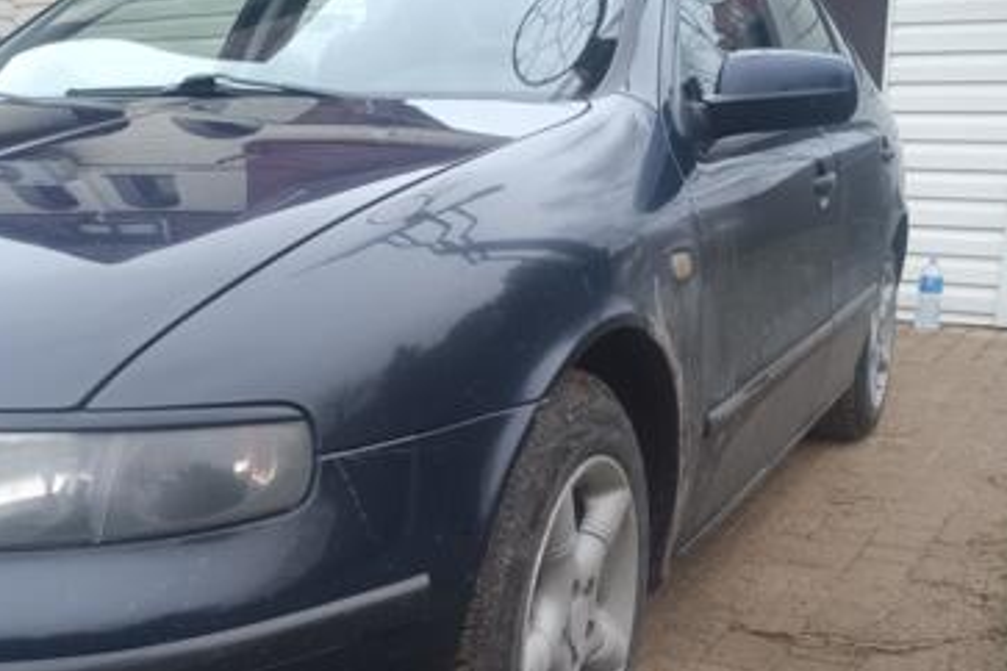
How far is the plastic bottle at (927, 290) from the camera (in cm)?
762.9
